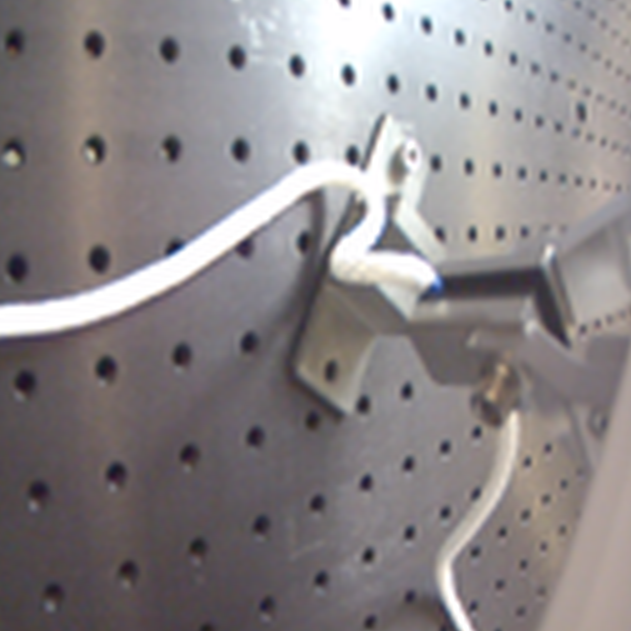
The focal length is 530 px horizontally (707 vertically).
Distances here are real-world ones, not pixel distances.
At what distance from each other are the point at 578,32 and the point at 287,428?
0.30m

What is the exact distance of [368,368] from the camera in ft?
0.68

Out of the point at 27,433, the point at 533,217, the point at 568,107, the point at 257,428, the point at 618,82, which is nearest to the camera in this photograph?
the point at 27,433

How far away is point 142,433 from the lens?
6.05 inches

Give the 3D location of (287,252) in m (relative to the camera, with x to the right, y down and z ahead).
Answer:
(-0.010, -0.016, 0.184)

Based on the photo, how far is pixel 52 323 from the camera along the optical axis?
0.434ft

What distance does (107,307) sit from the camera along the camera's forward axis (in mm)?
142

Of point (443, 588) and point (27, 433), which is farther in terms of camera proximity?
point (443, 588)

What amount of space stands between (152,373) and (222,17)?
9.1 cm

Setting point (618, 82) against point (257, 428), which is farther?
point (618, 82)

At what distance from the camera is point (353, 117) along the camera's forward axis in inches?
7.87

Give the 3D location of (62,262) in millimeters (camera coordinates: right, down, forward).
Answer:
(-72, -11, 138)

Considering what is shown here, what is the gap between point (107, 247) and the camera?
14.6 cm

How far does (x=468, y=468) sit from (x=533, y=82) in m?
0.17

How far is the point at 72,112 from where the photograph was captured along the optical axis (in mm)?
138

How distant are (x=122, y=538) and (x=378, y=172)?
0.450 feet

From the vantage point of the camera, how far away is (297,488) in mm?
188

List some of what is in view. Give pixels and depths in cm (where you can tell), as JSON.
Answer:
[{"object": "fixture", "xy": [343, 333], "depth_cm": 19.5}, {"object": "white cable", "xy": [172, 262]}]
